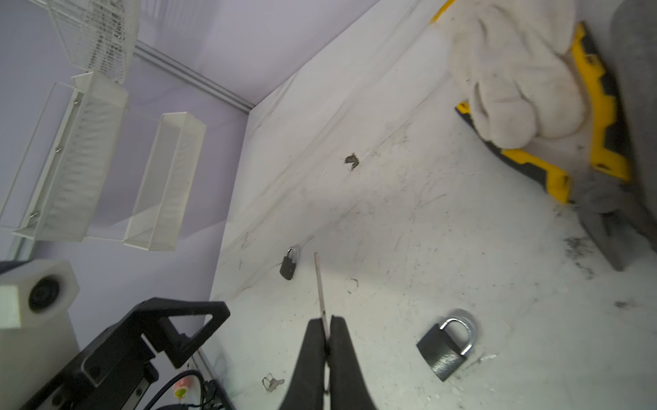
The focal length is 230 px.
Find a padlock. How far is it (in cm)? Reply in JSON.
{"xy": [443, 355], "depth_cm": 19.9}
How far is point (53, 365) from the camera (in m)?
0.16
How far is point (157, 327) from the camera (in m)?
0.21
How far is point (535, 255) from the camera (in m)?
0.18
